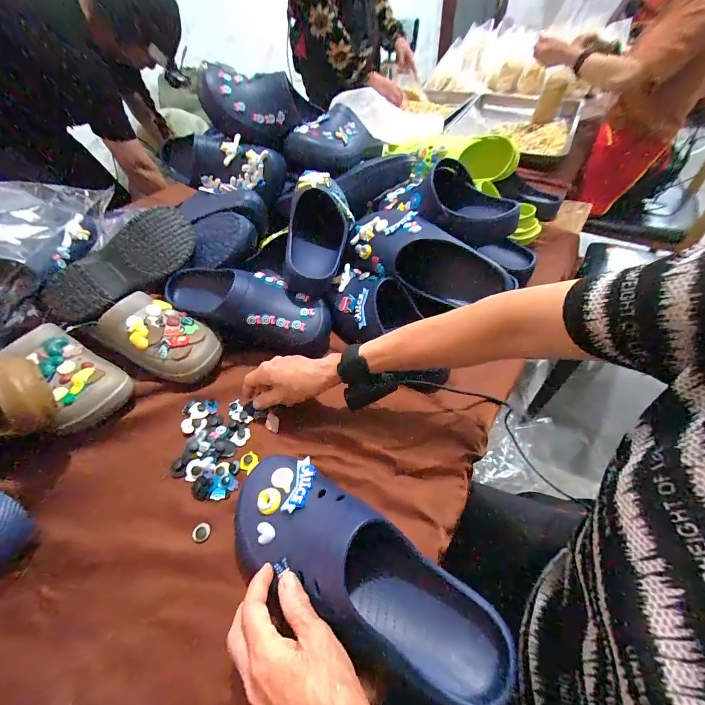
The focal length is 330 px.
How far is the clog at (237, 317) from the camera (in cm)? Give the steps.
Endpoints: (165, 286), (332, 329)
Actual span ≈ 28.7 cm
Span in pixels = √((332 − 165)² + (329 − 286)²) = 172 px
Depth = focal length × actual span / span in pixels = 330 × 28.7 / 172 = 55.1 cm
